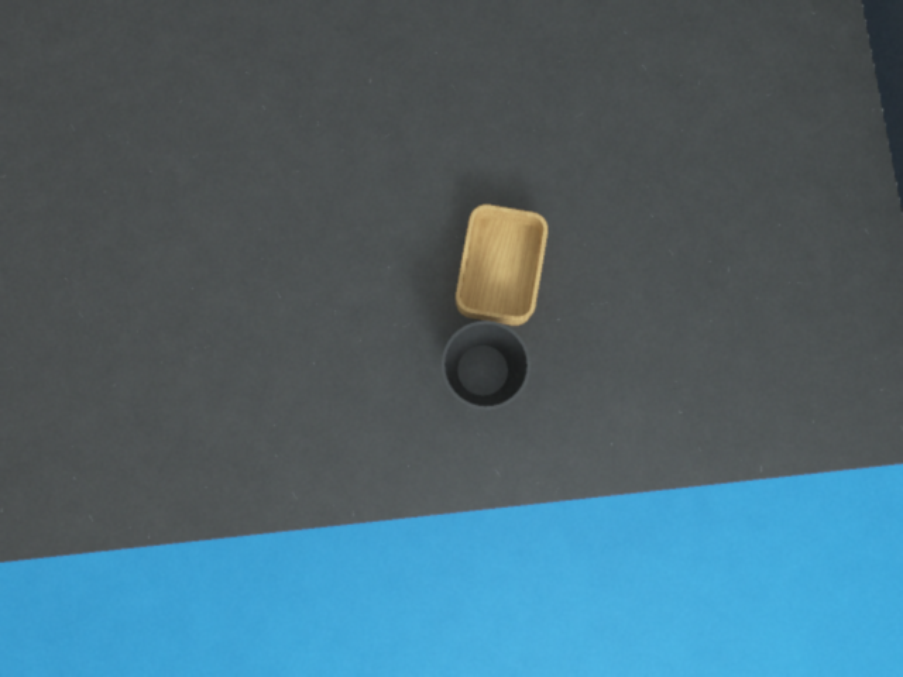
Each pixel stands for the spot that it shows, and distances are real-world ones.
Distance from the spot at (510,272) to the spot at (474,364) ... 4in
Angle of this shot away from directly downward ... 6 degrees
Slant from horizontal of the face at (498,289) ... 0 degrees
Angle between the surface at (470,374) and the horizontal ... 0 degrees
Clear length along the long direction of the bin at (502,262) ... 4in
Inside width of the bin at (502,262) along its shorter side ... 3in
